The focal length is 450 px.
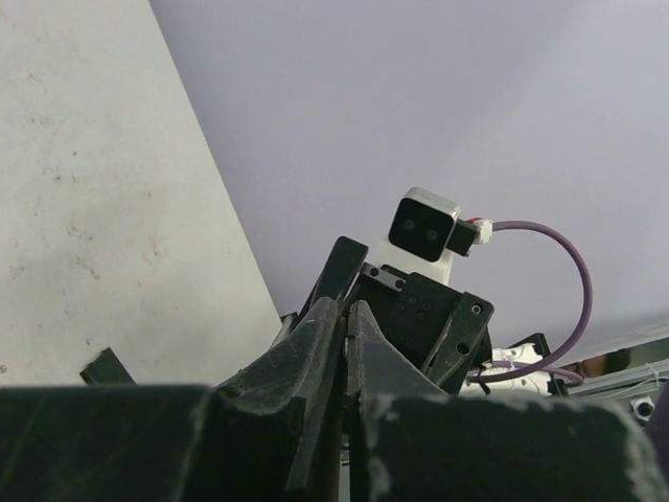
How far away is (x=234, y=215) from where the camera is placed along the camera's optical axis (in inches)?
30.05

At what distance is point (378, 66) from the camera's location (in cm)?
73.2

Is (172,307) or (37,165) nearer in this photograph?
(37,165)

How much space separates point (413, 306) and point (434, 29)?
0.572 metres

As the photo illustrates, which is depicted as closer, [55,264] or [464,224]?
[464,224]

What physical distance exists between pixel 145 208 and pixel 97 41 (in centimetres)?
20.5

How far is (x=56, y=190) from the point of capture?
416mm

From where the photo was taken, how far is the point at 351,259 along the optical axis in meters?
0.293

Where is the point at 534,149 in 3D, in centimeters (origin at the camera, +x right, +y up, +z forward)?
(34.2, 17.4, 75.3)

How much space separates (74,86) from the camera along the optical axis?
1.581 feet

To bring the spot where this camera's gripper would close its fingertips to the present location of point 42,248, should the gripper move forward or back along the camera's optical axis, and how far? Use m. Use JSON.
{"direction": "forward", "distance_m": 0.233}

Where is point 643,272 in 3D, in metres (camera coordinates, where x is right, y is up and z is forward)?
(0.595, -0.041, 0.830)

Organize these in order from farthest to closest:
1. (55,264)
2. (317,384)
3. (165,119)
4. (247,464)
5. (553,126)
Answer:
(553,126) → (165,119) → (55,264) → (317,384) → (247,464)

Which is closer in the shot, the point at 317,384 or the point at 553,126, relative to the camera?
the point at 317,384

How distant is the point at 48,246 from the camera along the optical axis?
388 millimetres

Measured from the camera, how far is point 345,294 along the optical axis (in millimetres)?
285

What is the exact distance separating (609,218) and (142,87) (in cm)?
79.1

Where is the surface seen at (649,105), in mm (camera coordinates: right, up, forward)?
(524, 242, 718)

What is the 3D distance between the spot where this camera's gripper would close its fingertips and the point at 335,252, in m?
0.151

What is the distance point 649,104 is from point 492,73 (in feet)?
0.889

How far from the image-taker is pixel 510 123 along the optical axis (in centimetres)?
74.1

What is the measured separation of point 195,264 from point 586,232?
2.230ft

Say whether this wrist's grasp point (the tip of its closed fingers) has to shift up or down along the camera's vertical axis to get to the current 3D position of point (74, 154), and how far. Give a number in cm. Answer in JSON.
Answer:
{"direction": "up", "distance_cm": 11.2}

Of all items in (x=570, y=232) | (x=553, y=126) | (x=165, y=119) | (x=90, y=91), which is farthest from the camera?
(x=570, y=232)

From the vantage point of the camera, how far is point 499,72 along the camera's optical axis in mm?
715

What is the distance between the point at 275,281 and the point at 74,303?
47.7 cm

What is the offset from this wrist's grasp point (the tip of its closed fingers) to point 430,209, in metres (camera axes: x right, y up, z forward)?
(0.064, 0.048, 0.167)
